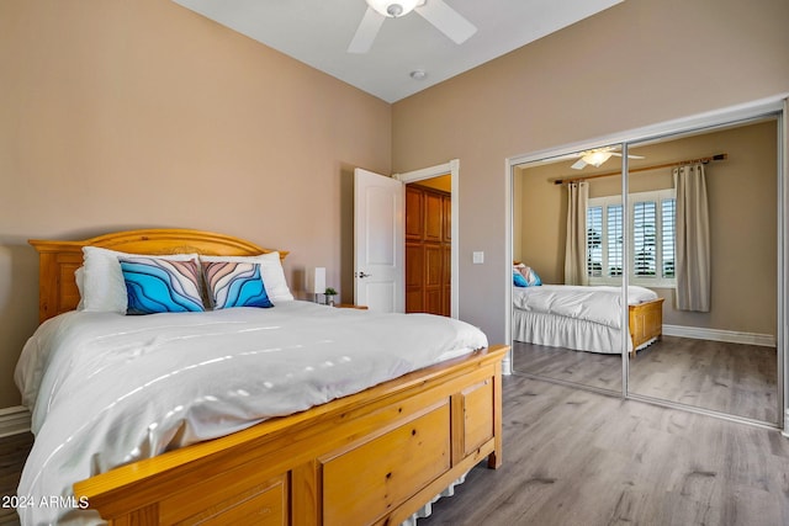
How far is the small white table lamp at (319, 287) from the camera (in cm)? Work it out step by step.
Edges: (319, 267), (319, 303)
Physical span: about 34.0 cm
Apparent span = 303 - 267 = 36 px
Focal length: about 370 px
Depth = focal length * physical span / apparent span = 370 * 34.0 / 36 = 349.4 cm
